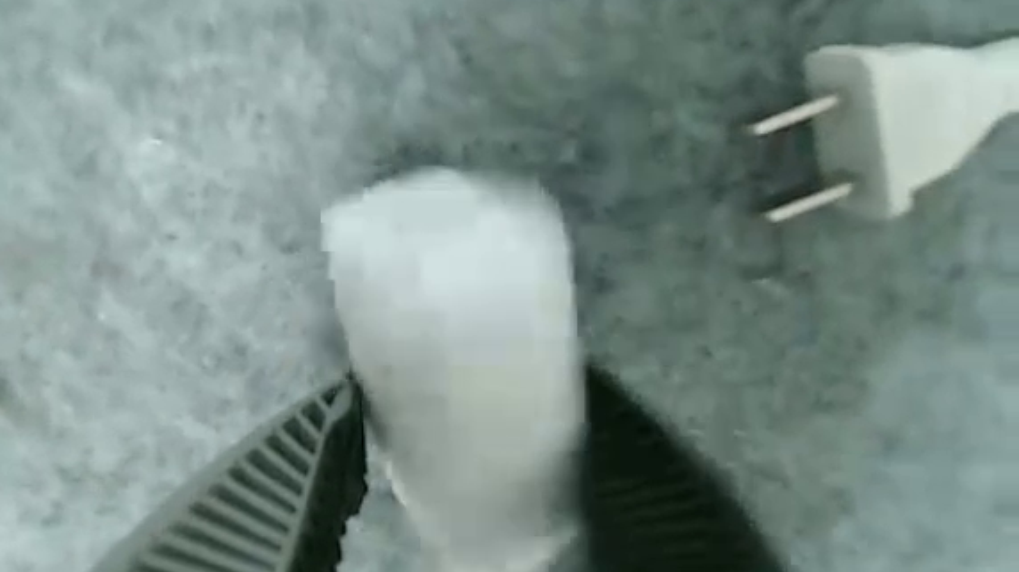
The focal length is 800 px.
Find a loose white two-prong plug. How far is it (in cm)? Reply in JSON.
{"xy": [902, 125], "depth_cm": 10.7}
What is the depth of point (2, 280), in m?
0.12
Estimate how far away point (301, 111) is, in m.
0.11
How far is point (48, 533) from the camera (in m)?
0.13
